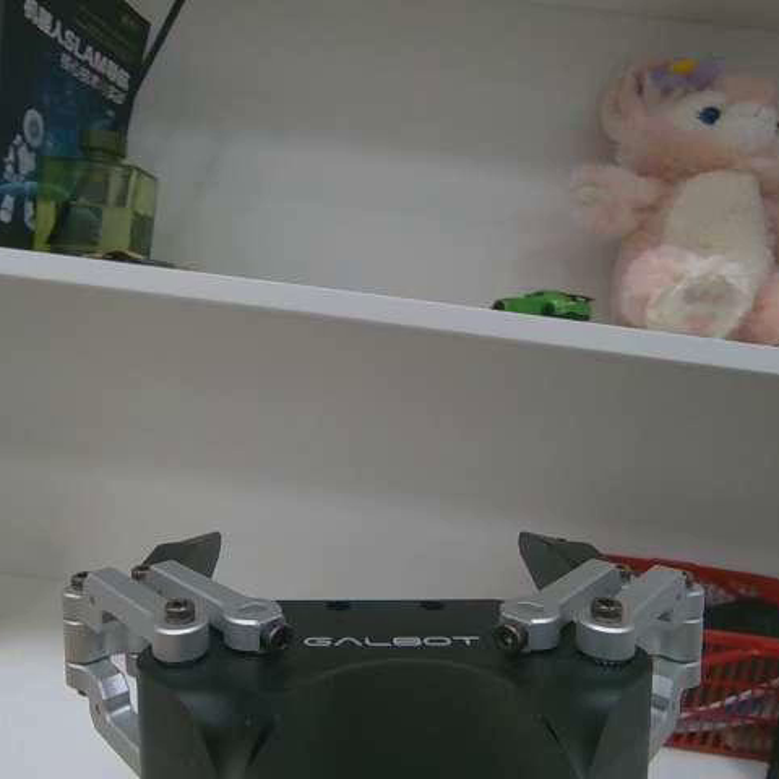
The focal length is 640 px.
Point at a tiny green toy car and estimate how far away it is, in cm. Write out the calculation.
Pixel: (542, 302)
Endpoints: (503, 297), (591, 308)
Span in the image = sqrt((591 - 503)^2 + (308 - 297)^2) = 89 px
True span: about 7.1 cm
Depth = focal length * true span / span in the image = 640 * 7.1 / 89 = 51.1 cm
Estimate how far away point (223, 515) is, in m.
0.71
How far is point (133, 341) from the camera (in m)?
0.69
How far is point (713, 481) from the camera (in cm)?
69.0
